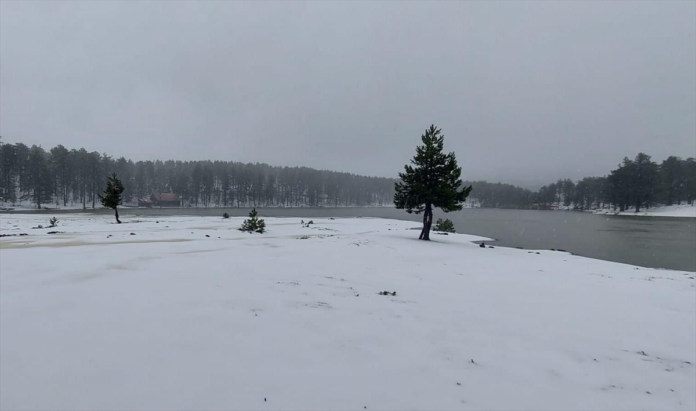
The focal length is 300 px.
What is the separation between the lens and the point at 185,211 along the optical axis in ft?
229

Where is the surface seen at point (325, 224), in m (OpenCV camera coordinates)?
(-2.99, 2.43, 39.47)

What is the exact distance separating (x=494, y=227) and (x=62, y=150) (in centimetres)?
10218

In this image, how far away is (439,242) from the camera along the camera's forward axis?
22766 millimetres

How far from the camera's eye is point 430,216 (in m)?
23.9

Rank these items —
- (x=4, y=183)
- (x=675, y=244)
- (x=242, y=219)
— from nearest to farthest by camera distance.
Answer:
1. (x=675, y=244)
2. (x=242, y=219)
3. (x=4, y=183)

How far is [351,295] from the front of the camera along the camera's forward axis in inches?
260

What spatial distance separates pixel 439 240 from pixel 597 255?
1115 centimetres

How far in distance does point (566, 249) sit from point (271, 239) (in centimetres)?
2356

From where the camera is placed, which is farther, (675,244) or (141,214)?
(141,214)

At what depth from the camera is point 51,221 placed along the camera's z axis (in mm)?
24578

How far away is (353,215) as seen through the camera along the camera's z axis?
243 ft

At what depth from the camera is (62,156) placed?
73062 mm

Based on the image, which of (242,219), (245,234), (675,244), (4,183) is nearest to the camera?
(245,234)

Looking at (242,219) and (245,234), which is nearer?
(245,234)

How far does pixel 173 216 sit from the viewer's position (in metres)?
49.1

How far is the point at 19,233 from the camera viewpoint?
63.5ft

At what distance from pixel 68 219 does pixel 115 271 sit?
39003 millimetres

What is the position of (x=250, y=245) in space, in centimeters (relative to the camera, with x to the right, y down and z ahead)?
(-462, 190, 1438)

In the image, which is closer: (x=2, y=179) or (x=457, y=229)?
(x=457, y=229)

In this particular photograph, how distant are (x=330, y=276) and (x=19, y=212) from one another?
70.4 meters

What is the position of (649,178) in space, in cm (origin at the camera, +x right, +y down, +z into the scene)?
(7956, -704, 7975)

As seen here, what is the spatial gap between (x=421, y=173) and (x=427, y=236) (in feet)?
16.8
